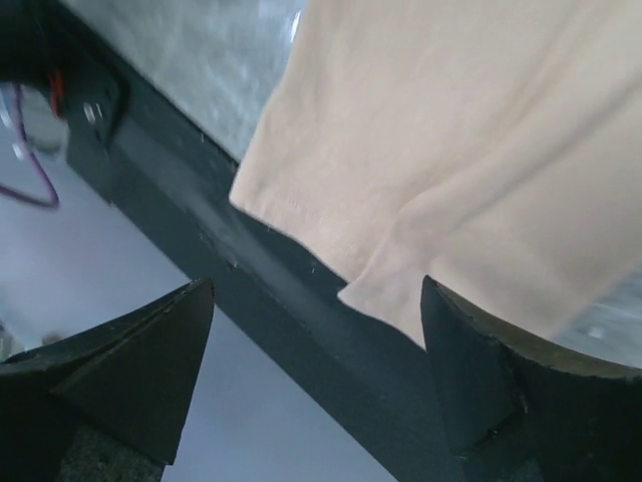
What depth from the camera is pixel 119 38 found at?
293 mm

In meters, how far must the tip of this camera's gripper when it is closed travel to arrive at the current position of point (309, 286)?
0.136

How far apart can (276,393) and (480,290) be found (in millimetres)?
204

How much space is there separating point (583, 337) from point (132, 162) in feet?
1.121

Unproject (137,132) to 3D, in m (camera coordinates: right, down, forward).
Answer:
(-0.152, -0.085, 0.312)

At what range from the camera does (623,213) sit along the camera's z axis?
0.603 ft

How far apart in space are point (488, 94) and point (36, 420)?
0.207m

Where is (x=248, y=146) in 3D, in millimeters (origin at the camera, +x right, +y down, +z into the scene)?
(-55, -64, 271)

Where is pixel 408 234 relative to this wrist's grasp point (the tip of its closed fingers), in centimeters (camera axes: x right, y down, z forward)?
(5.2, -2.1, 8.3)

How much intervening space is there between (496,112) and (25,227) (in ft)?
1.648

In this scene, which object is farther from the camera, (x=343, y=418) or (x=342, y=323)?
(x=343, y=418)

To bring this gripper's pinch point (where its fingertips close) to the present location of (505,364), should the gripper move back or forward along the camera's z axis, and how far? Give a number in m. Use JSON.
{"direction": "back", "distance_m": 0.073}

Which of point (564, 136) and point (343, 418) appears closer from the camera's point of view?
point (564, 136)

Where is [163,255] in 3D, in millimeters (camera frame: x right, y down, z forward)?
(-147, 15, 348)

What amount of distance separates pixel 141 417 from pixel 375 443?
25.6 centimetres

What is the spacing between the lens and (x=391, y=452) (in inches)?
11.90

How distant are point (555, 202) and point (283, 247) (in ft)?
0.562

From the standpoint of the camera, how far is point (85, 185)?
366mm

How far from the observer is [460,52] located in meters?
0.192

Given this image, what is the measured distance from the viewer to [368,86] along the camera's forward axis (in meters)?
0.219

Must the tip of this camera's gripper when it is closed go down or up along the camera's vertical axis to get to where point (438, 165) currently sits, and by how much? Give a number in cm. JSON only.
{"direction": "up", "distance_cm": 5.9}

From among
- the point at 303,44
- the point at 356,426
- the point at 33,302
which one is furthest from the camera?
the point at 33,302

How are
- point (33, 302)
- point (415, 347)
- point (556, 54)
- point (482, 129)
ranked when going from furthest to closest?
1. point (33, 302)
2. point (415, 347)
3. point (482, 129)
4. point (556, 54)

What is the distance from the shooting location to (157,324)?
0.333ft

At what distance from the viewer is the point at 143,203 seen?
0.334 meters

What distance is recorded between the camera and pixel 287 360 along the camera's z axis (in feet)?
1.047

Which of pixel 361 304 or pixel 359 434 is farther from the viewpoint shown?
pixel 359 434
